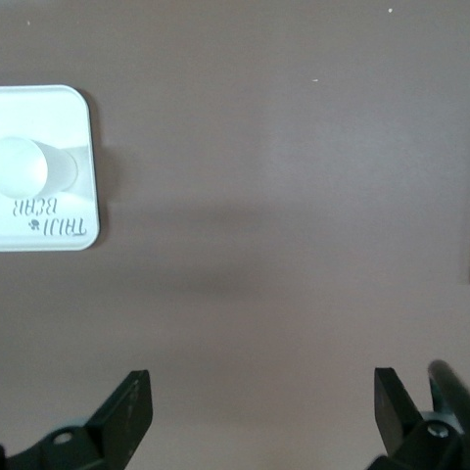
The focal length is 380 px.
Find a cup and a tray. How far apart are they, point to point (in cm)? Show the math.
Cup: at (18, 164), depth ≈ 46.9 cm
Tray: at (40, 230), depth ≈ 53.0 cm
Offset across the image ≈ 8.2 cm
Depth offset = 53.0 − 46.9 = 6.1 cm
Distance = √(offset across the image² + depth offset²) = √(8.2² + 6.1²) = 10.2 cm
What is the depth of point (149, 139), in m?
0.511
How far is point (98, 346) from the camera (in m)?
0.557
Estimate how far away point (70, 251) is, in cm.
53.7
